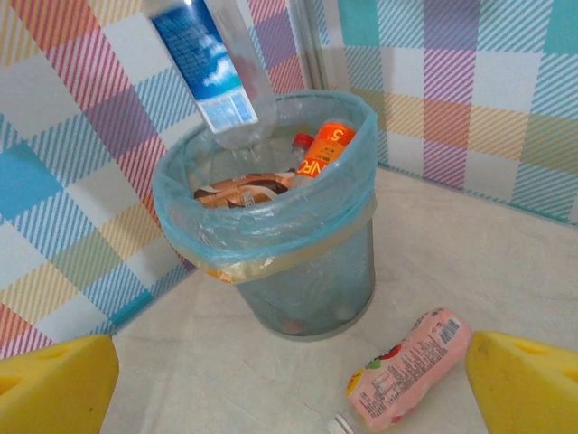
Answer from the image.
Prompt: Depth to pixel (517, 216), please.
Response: 602 mm.

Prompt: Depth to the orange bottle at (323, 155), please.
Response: 395 mm.

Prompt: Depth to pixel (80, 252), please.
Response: 603 mm.

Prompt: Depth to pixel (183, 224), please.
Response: 363 mm.

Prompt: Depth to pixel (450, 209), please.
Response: 654 mm.

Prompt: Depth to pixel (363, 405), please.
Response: 394 mm.

